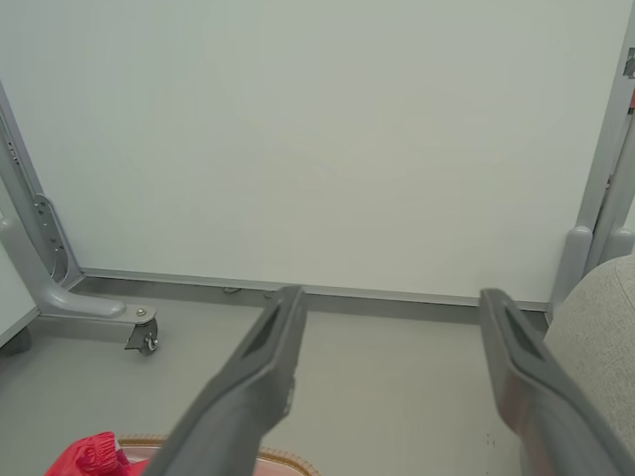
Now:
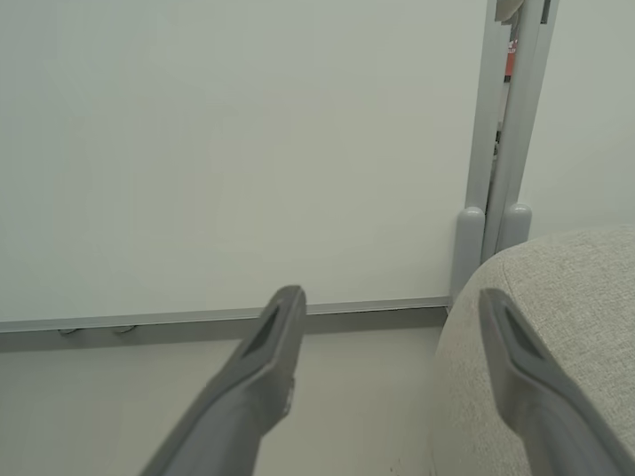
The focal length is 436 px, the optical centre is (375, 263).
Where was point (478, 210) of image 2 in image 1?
[586, 230]
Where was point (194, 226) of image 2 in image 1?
[349, 218]
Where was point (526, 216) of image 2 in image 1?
[630, 239]
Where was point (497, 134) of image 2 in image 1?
[612, 167]
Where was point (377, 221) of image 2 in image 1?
[496, 230]
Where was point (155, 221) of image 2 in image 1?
[320, 211]
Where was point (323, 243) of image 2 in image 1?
[448, 244]
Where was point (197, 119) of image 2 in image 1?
[369, 136]
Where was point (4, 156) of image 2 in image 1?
[224, 151]
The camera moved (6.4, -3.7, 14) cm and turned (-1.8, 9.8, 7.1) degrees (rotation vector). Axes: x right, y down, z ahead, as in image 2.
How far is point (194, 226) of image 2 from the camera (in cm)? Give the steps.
Match in image 1: (349, 218)
Lens distortion: small
With the camera's turn undone = (349, 218) rotated by (1.8, -9.8, -7.1) degrees = (266, 211)
Disparity in x = 266 − 194 = 72 px
Pixels from centre = 266 − 375 = -109 px
Depth = (focal length × move right − pixels from centre × move ahead) / disparity = (436 × 6.4 − (-109) × 14) / 72 = (2790.4 − (-1526)) / 72 = 4316.4 / 72 = 59.9 cm
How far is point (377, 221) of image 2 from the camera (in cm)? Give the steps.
Match in image 1: (496, 230)
Lens distortion: small
With the camera's turn undone = (496, 230) rotated by (1.8, -9.8, -7.1) degrees = (413, 208)
Disparity in x = 413 − 377 = 36 px
Pixels from centre = 413 − 375 = 38 px
Depth = (focal length × move right − pixels from centre × move ahead) / disparity = (436 × 6.4 − 38 × 14) / 36 = (2790.4 − 532) / 36 = 2258.4 / 36 = 62.7 cm
